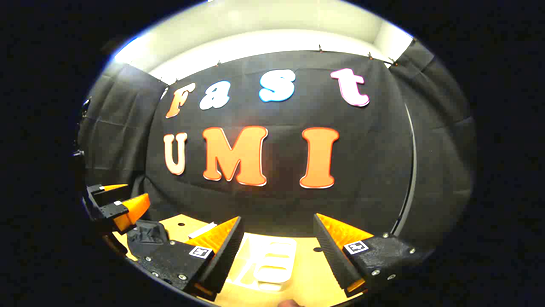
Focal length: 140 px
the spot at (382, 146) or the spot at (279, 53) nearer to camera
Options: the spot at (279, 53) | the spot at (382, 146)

the spot at (382, 146)

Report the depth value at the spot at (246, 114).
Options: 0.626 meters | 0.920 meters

0.626 meters

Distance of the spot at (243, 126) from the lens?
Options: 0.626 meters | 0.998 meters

0.626 meters

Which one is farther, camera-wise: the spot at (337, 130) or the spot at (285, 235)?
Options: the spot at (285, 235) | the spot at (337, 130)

the spot at (285, 235)

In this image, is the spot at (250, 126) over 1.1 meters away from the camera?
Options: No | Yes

No

